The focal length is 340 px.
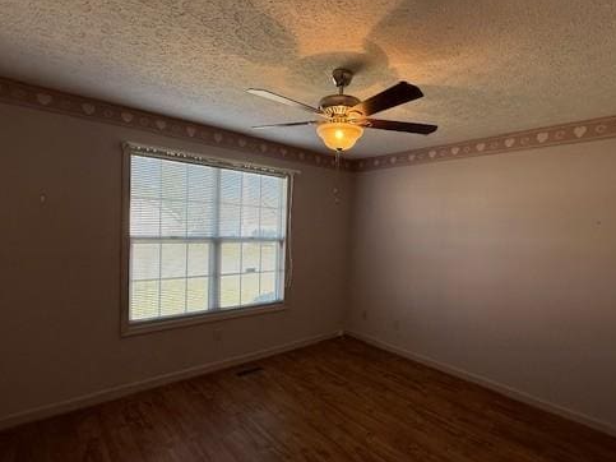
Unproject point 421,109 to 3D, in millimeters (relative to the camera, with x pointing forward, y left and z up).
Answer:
(2630, -890, 945)

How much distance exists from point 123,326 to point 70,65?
6.59 ft

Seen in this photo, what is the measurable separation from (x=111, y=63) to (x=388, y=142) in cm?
255

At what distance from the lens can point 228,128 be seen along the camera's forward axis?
11.3 ft

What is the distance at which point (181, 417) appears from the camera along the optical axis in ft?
8.85

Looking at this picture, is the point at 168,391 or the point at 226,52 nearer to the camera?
the point at 226,52

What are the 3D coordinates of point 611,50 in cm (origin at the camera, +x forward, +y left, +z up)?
(165, -153, 91)

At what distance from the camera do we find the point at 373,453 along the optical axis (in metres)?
2.28

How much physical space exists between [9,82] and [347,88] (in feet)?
7.70

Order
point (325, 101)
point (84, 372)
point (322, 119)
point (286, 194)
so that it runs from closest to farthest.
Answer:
point (325, 101) < point (322, 119) < point (84, 372) < point (286, 194)

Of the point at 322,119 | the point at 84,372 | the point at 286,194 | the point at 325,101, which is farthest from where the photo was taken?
the point at 286,194

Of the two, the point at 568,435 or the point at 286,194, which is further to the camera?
the point at 286,194

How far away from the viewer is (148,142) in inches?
122

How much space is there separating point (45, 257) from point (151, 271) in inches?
30.3

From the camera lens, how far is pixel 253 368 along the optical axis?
3653 millimetres

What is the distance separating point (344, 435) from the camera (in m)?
2.48

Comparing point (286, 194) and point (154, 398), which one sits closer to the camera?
point (154, 398)

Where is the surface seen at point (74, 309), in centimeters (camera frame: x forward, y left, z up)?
(279, 184, -63)

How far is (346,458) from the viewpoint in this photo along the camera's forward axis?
2.23 m

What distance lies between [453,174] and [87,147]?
3443mm

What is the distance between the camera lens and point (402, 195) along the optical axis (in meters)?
4.17

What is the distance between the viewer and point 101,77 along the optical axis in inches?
93.2

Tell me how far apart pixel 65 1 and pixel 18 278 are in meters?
1.98
